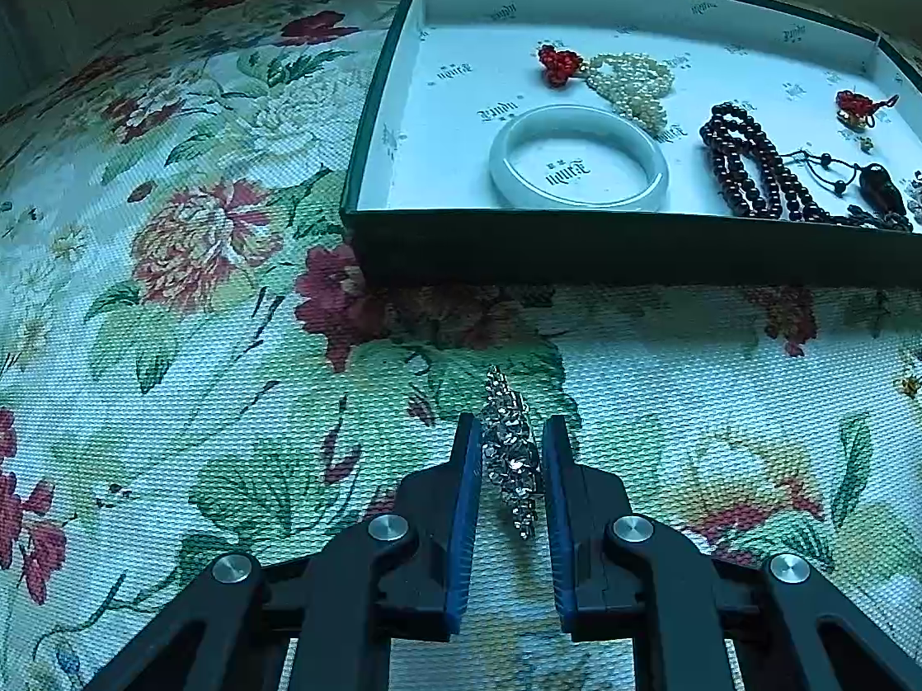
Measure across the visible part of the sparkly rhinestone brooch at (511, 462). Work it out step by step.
Physical size ≈ 3.9 cm
Endpoints: (507, 381), (515, 528)
Size in the image = sqrt((515 - 507)^2 + (528 - 381)^2) = 147 px
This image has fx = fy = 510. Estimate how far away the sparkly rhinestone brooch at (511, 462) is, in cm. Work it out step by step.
Depth = focal length * physical size / size in the image = 510 * 3.9 / 147 = 13.5 cm
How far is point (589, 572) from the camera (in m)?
0.072
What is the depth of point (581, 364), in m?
0.150
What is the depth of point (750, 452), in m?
0.136
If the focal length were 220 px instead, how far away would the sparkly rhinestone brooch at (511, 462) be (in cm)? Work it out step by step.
Depth = focal length * physical size / size in the image = 220 * 3.9 / 147 = 5.8 cm
